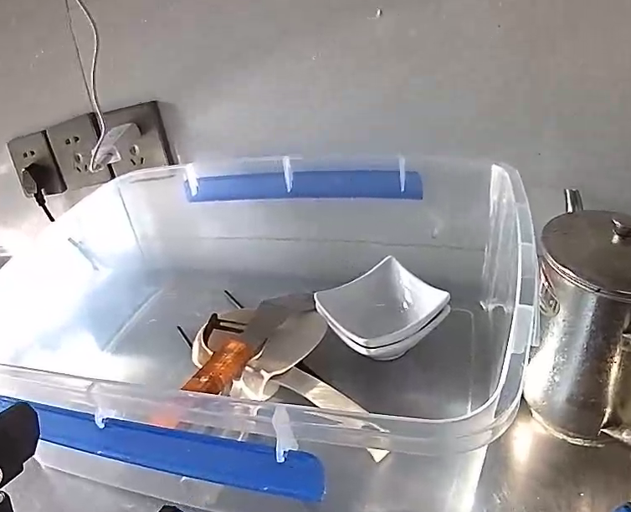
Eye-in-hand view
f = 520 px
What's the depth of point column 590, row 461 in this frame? ~312 millimetres
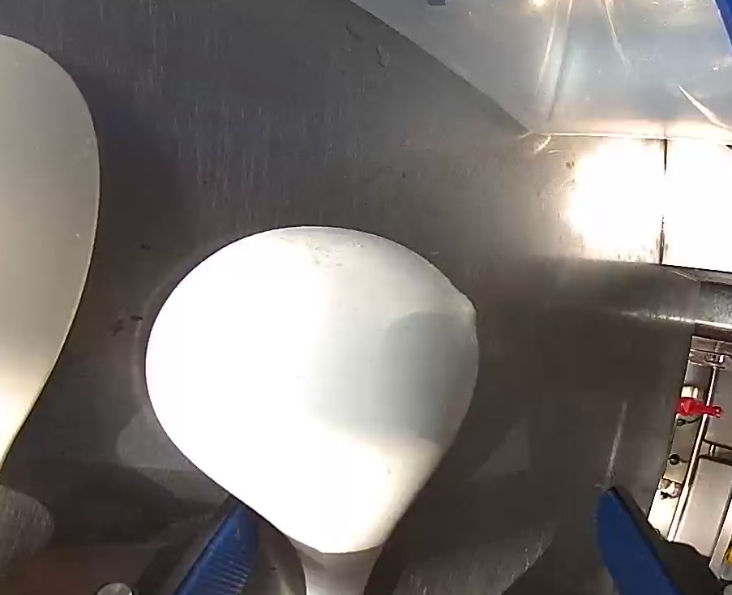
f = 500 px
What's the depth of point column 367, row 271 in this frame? ~96 millimetres
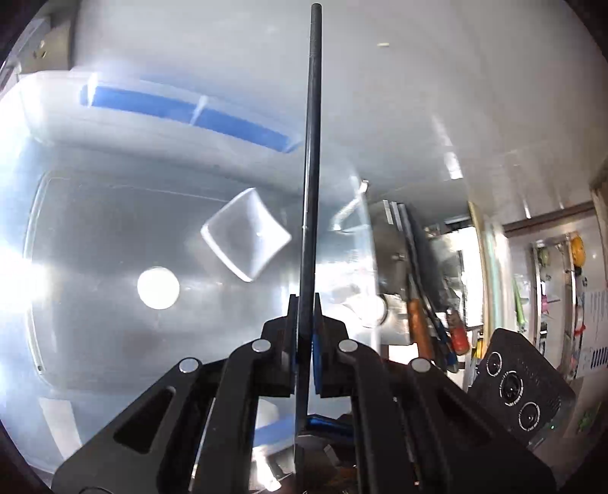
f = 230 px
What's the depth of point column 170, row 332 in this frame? ~218 millimetres
